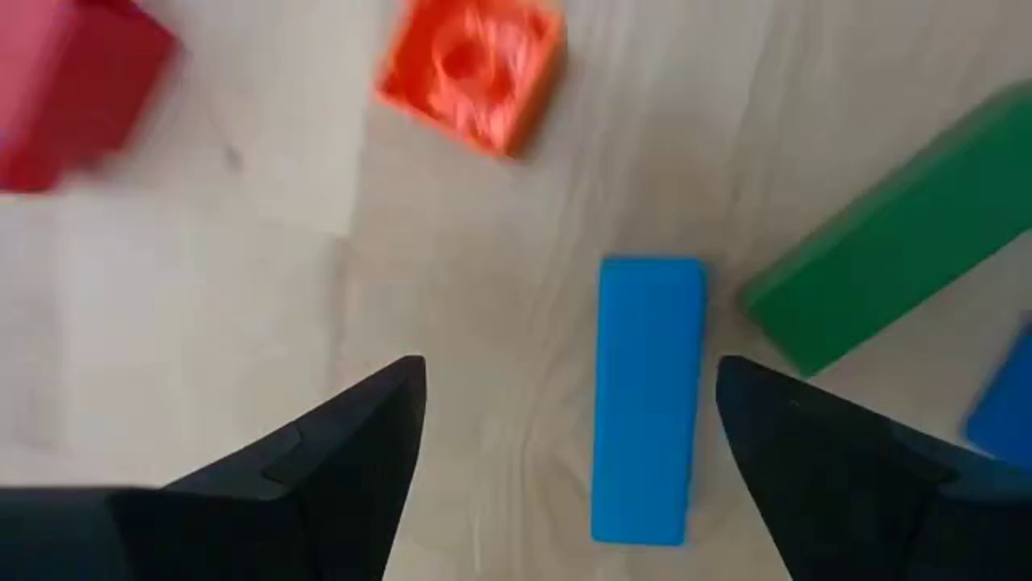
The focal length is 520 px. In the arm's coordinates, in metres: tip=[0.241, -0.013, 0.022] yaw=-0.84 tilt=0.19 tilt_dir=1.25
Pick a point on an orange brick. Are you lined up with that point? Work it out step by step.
Orange brick: at (470, 65)
Spot straight below the gripper: (570, 342)
Gap right in the picture ≈ -0.022 m
Gap up in the picture ≈ 0.067 m
Picture right, in the arm's axes = (cos(yaw), sin(yaw)) = (cos(-0.84), sin(-0.84)) = (0.667, -0.745)
Picture up, in the arm's axes = (-sin(yaw), cos(yaw)) = (0.745, 0.667)
Move = gap right · picture right + gap up · picture up = -0.022 · (0.667, -0.745) + 0.067 · (0.745, 0.667) = (0.035, 0.061) m
New position = tip + move = (0.241, -0.013) + (0.035, 0.061) = (0.276, 0.048) m
Length of the move = √(0.035² + 0.061²) = 0.070 m
Lined up (within 0.02 m)? 0.070 ≥ 0.02, so no
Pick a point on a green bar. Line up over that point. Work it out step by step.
Green bar: at (887, 242)
Spot straight below the gripper: (570, 342)
Gap right in the picture ≈ 0.071 m
Gap up in the picture ≈ 0.029 m
Picture right, in the arm's axes = (cos(yaw), sin(yaw)) = (cos(-0.84), sin(-0.84)) = (0.667, -0.745)
Picture up, in the arm's axes = (-sin(yaw), cos(yaw)) = (0.745, 0.667)
Move = gap right · picture right + gap up · picture up = 0.071 · (0.667, -0.745) + 0.029 · (0.745, 0.667) = (0.069, -0.034) m
New position = tip + move = (0.241, -0.013) + (0.069, -0.034) = (0.310, -0.047) m
Length of the move = √(0.069² + (-0.034)²) = 0.077 m
Lined up already (within 0.02 m)? 0.077 ≥ 0.02, so no
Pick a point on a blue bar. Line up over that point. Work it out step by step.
Blue bar: at (649, 396)
Spot straight below the gripper: (570, 342)
Gap right in the picture ≈ 0.020 m
Gap up in the picture ≈ -0.008 m
Picture right, in the arm's axes = (cos(yaw), sin(yaw)) = (cos(-0.84), sin(-0.84)) = (0.667, -0.745)
Picture up, in the arm's axes = (-sin(yaw), cos(yaw)) = (0.745, 0.667)
Move = gap right · picture right + gap up · picture up = 0.020 · (0.667, -0.745) + (-0.008) · (0.745, 0.667) = (0.007, -0.020) m
New position = tip + move = (0.241, -0.013) + (0.007, -0.020) = (0.248, -0.033) m
Length of the move = √(0.007² + (-0.020)²) = 0.021 m
Lined up already (within 0.02 m)? 0.021 ≥ 0.02, so no
